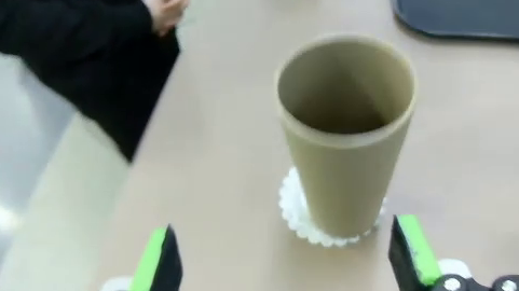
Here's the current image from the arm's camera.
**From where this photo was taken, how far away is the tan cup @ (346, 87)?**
About 0.281 m

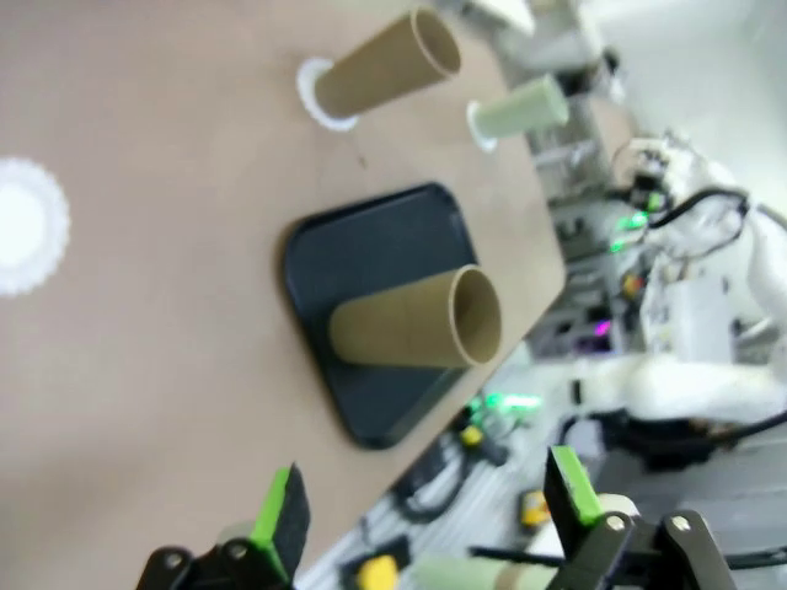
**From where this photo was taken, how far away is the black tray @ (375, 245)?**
About 0.521 m

